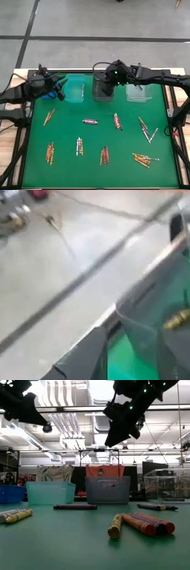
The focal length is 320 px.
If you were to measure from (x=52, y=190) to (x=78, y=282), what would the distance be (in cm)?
177.7

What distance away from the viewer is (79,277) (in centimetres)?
211.9

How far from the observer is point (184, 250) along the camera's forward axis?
22.36 inches

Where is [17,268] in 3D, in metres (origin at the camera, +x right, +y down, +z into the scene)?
(-0.584, -0.125, 2.390)

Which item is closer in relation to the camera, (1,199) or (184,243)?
(184,243)

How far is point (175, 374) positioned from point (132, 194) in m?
3.003

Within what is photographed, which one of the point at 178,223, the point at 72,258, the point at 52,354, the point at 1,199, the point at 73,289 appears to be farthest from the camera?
the point at 1,199

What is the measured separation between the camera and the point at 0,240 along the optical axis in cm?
283.3

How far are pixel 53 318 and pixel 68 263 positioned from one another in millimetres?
557

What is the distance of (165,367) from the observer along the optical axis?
0.094m

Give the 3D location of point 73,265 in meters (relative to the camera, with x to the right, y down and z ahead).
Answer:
(-0.150, -0.138, 2.245)

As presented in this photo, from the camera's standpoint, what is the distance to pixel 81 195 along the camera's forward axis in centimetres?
320.1

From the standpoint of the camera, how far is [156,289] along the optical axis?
44.5 cm

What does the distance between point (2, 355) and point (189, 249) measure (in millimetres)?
1399

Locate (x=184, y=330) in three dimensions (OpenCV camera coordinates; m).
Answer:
(0.125, 0.063, 0.434)

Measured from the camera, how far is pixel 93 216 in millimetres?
2760

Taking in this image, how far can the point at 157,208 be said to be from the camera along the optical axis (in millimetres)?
2618

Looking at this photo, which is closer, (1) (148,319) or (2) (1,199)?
(1) (148,319)

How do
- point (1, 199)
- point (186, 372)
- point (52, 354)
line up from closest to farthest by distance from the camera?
1. point (186, 372)
2. point (52, 354)
3. point (1, 199)

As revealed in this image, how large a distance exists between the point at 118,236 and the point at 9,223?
3.742ft

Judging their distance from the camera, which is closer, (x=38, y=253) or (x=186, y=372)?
(x=186, y=372)

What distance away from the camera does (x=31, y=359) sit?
1634 mm

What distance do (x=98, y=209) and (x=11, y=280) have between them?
1059 mm
